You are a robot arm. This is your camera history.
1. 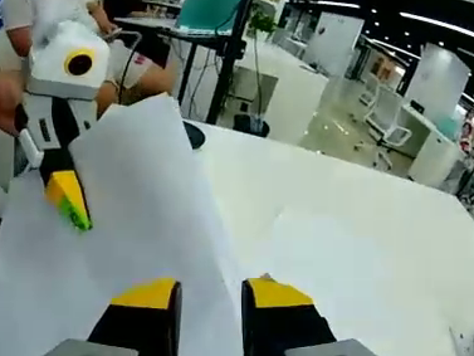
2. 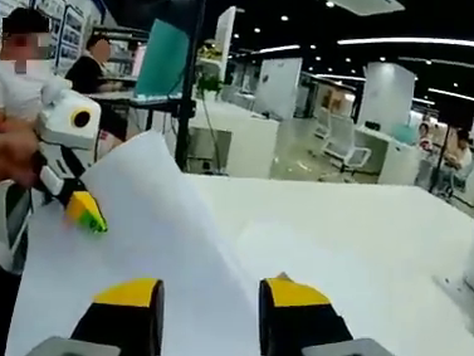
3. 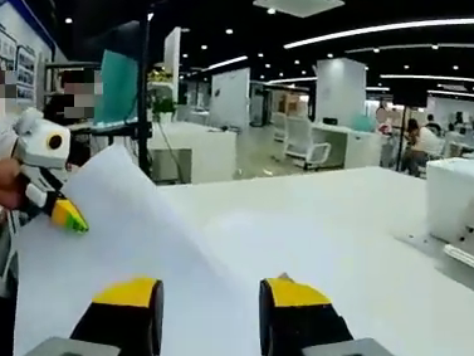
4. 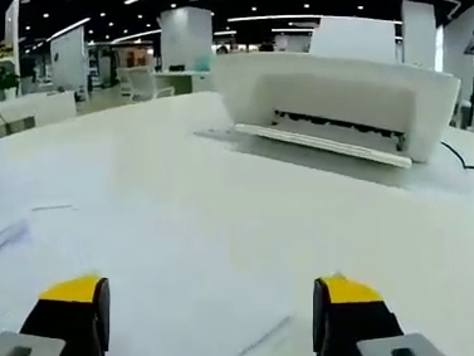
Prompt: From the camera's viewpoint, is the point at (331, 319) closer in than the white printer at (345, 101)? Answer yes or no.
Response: yes

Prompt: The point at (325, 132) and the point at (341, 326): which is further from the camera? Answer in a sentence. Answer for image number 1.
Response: Comparing the point at (325, 132) with the point at (341, 326), the object at greater depth is the point at (325, 132).

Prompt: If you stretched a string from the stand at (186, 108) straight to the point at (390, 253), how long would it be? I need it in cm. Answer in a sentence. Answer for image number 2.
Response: From the stand at (186, 108) to the point at (390, 253) it is 75.3 centimetres.

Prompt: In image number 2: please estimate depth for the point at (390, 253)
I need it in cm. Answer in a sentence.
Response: The camera is separated from the point at (390, 253) by 42.2 centimetres.

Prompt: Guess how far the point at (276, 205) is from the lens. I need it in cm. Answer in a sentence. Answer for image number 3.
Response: The distance from the camera to the point at (276, 205) is 58.5 centimetres.

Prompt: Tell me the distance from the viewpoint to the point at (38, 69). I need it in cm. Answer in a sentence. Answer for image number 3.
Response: The range from the camera to the point at (38, 69) is 320.8 centimetres.

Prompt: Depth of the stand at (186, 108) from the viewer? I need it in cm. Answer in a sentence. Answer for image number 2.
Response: The camera sees the stand at (186, 108) at a depth of 87.9 centimetres.

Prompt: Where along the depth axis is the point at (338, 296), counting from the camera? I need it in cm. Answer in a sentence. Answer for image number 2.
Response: The camera sees the point at (338, 296) at a depth of 30.4 centimetres.

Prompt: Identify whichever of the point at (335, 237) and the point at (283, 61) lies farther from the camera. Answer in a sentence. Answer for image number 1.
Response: Between the point at (283, 61) and the point at (335, 237), the one that lies farther from the camera is the point at (283, 61).

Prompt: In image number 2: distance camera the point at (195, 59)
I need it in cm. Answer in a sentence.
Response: The z-distance from the camera to the point at (195, 59) is 83.6 centimetres.

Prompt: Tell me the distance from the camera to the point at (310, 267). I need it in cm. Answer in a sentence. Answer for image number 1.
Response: Relative to the camera, the point at (310, 267) sits at a depth of 30.4 centimetres.

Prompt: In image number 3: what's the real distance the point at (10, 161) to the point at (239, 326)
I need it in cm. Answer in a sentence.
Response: The real-world distance between the point at (10, 161) and the point at (239, 326) is approximately 36.6 centimetres.

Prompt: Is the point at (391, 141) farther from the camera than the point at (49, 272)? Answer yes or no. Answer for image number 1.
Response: yes

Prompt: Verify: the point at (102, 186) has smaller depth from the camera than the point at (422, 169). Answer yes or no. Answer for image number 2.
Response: yes

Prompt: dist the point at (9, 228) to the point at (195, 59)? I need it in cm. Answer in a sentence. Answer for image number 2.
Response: distance from the point at (9, 228) to the point at (195, 59) is roughly 82.5 centimetres

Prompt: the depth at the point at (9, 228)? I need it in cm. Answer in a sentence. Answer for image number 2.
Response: The point at (9, 228) lies at roughly 56.0 centimetres from the camera.

